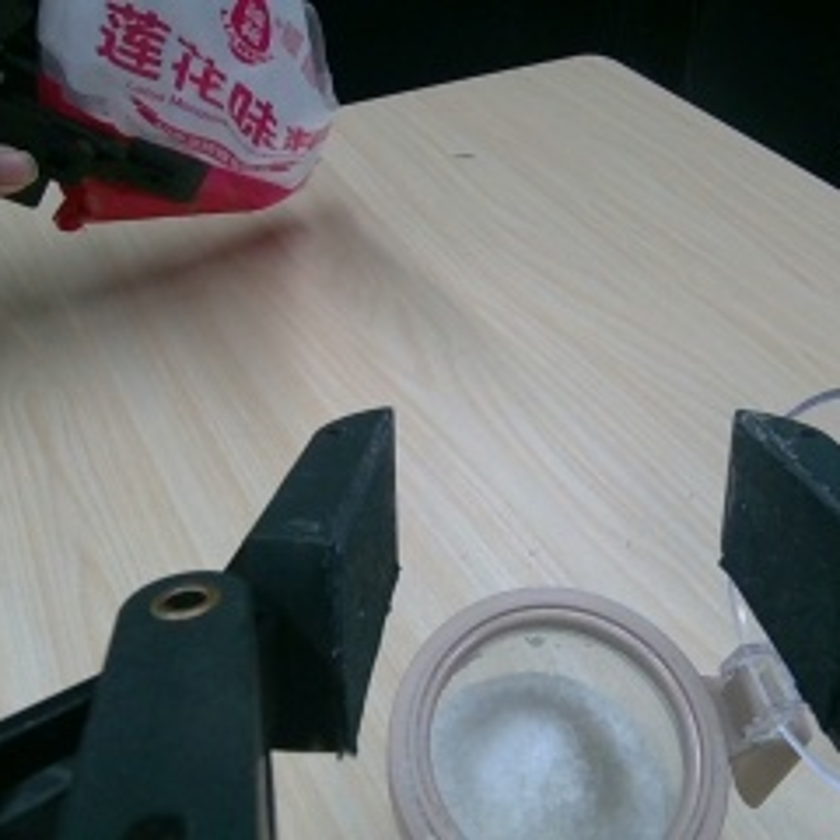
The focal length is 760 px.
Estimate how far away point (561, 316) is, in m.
0.428
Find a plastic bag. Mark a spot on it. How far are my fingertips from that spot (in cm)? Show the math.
Where the fingertips would meet: at (559, 463), depth ≈ 11.2 cm
Plastic bag: at (197, 78), depth ≈ 33.1 cm
Ahead = object depth - fingertip depth = 33.1 - 11.2 = 21.9 cm
Right of the fingertips ≈ -14.1 cm
Down from the fingertips ≈ -15.6 cm
Straight-line distance = √(ahead² + right² + down²) = √(21.9² + (-14.1)² + (-15.6)²) = 30.4 cm
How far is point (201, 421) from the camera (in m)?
0.356
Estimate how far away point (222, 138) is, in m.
0.359
